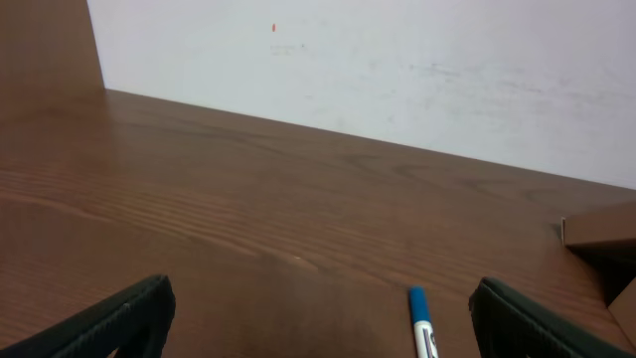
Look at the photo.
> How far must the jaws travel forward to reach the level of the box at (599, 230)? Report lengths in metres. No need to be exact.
0.24 m
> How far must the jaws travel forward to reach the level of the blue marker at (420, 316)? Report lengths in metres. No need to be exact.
0.12 m
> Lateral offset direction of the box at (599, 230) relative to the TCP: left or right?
right
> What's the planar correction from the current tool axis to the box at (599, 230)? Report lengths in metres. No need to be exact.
0.33 m to the right and 0.15 m down
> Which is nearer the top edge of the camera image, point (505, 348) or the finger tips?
the finger tips
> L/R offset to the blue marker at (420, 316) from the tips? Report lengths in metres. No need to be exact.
0.09 m to the right
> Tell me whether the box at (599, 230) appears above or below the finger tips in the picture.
above
